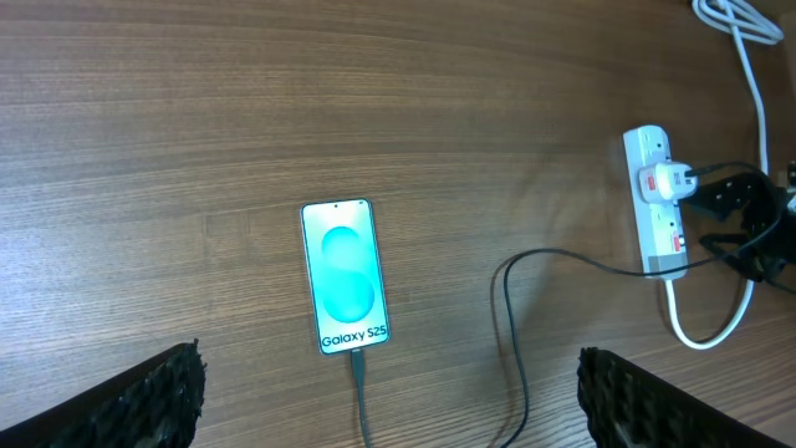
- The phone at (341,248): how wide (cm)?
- That'd be about 7.0 centimeters.
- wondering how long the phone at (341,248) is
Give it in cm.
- Around 14.5 centimeters long.
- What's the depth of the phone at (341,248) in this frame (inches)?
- 15.7 inches, roughly.
